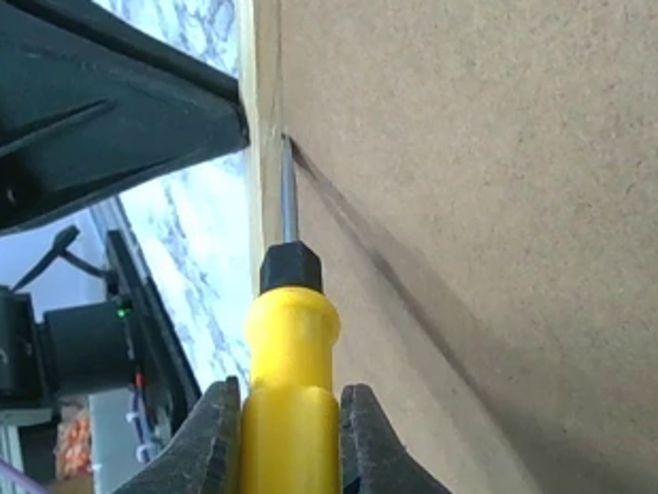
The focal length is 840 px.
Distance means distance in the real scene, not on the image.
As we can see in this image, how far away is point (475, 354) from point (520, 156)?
40 mm

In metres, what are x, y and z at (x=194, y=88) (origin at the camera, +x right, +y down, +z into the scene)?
(-0.035, -0.042, 0.223)

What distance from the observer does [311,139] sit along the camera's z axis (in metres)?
0.20

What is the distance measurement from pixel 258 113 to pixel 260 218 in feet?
0.11

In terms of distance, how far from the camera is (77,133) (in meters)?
0.23

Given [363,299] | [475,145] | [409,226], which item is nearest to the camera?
[475,145]

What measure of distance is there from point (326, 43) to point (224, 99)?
0.176ft

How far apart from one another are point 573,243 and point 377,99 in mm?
62

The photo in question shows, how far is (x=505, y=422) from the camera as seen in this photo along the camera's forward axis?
140 millimetres

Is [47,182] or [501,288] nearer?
[501,288]

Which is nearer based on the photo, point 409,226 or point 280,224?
point 409,226

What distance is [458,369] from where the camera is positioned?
15.3 centimetres

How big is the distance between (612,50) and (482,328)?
0.06 metres

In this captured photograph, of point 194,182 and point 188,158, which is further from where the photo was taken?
point 194,182

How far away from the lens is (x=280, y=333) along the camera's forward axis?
0.15 meters

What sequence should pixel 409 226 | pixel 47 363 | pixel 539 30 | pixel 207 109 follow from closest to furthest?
pixel 539 30 < pixel 409 226 < pixel 207 109 < pixel 47 363

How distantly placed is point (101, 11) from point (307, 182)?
8.1 centimetres

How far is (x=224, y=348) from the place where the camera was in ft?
1.32

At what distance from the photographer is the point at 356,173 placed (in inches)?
7.09

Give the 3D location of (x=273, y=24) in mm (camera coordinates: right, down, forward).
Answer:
(-13, -54, 206)

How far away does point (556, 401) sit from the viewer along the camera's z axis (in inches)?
4.87

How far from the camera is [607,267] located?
107 millimetres

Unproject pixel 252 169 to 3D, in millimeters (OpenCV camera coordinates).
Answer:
(-21, -21, 232)
